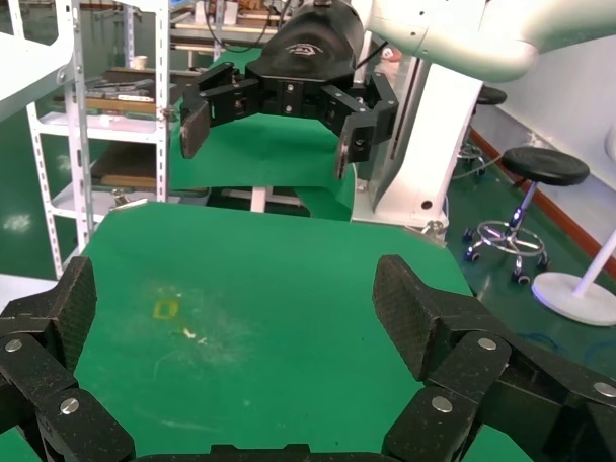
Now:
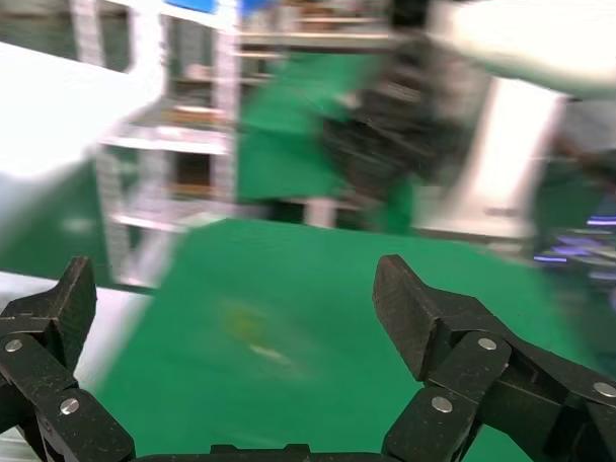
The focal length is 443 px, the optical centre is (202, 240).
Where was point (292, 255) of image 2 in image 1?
[211, 234]
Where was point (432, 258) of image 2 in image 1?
[347, 236]
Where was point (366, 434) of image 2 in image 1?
[270, 404]
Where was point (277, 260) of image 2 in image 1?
[195, 239]
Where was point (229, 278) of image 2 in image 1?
[144, 256]
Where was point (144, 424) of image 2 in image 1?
hidden
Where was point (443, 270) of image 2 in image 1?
[356, 246]
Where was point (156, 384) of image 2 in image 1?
hidden
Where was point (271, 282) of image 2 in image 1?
[187, 259]
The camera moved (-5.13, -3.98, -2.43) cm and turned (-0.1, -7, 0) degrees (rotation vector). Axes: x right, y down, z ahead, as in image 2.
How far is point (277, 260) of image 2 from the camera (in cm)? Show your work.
In image 1: (195, 239)
Lens distortion: small
With the camera's turn undone = (195, 239) rotated by (0.1, 7, 0) degrees = (249, 238)
Shift in x = 249 − 277 = -28 px
Pixels from centre = 249 − 202 = 47 px
Depth = (focal length × move right − pixels from centre × move ahead) ÷ shift = (443 × (-5.13) − 47 × (-2.43)) ÷ (-28) = (-2272.59 − (-114.21)) ÷ (-28) = -2158.38 ÷ (-28) = 77.1 cm
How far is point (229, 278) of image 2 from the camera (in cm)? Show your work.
In image 1: (144, 256)
Lens distortion: small
With the camera's turn undone = (144, 256) rotated by (0.1, 7, 0) degrees = (198, 255)
Shift in x = 198 − 229 = -31 px
Pixels from centre = 198 − 202 = -4 px
Depth = (focal length × move right − pixels from centre × move ahead) ÷ shift = (443 × (-5.13) − (-4) × (-2.43)) ÷ (-31) = (-2272.59 − 9.72) ÷ (-31) = -2282.31 ÷ (-31) = 73.6 cm
